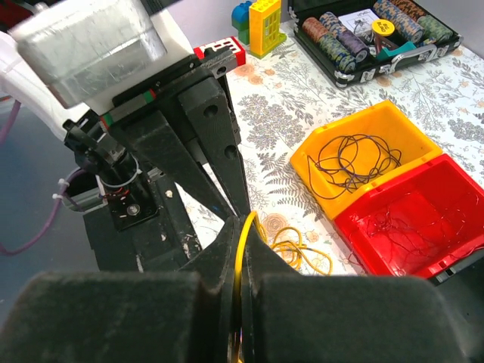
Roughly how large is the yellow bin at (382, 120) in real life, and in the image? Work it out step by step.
Real size: about 18.5 cm
Opposite edges: (306, 185), (411, 122)
Size in the image = sqrt((411 - 306)^2 + (185 - 122)^2) = 122 px
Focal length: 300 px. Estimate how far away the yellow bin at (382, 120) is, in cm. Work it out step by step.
Distance = focal length * real size / size in the image = 300 * 18.5 / 122 = 45.5 cm
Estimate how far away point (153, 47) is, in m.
0.102
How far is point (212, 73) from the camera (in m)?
0.153
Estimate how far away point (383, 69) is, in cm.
58.3
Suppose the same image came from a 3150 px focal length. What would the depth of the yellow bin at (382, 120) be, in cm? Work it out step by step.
Distance = focal length * real size / size in the image = 3150 * 18.5 / 122 = 477.7 cm
